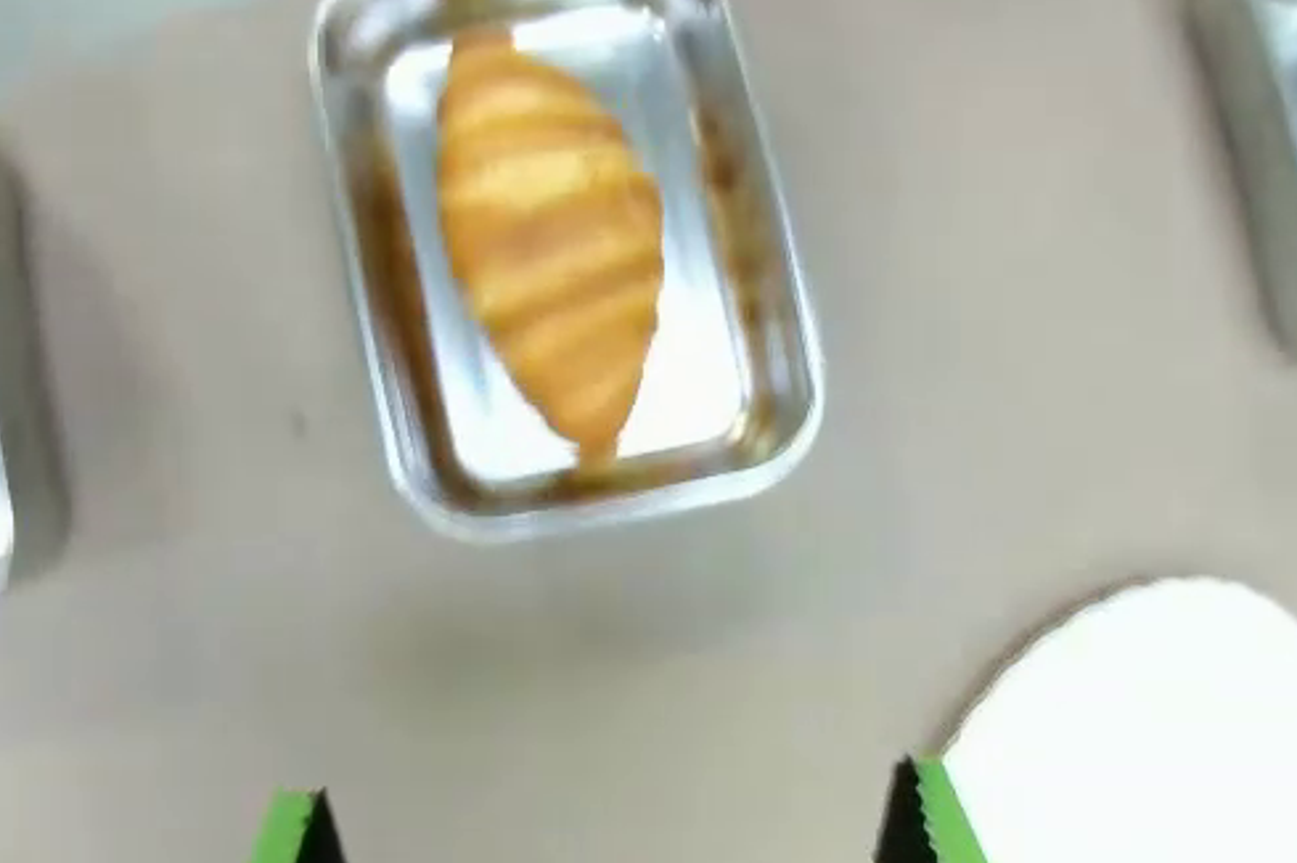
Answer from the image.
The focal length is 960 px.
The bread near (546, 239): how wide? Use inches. 2.6 in.
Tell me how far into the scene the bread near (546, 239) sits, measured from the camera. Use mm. 275 mm.
